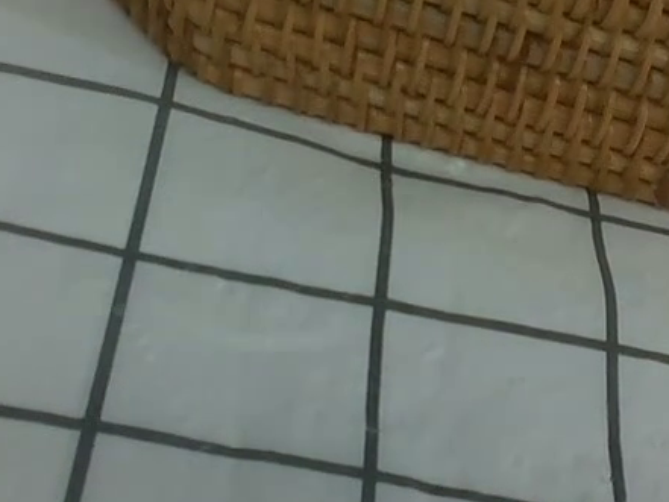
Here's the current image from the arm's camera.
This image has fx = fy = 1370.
- Say the depth of pixel (153, 67).
- 11.5 inches
- How far are pixel (103, 182) and pixel (452, 426) from each other?
- 3.2 inches
- depth of pixel (474, 100)
- 11.2 inches
- Pixel (67, 31) is how far from the camera?
- 11.5 inches
- What depth does the camera see pixel (91, 28) at?
- 11.6 inches
- From pixel (153, 67), how far is pixel (102, 203)?
- 1.7 inches
- Tell me the distance between the camera and pixel (102, 203).
- 10.3 inches
- How far away does pixel (103, 182) sit from the point where this was shot?
- 10.5 inches
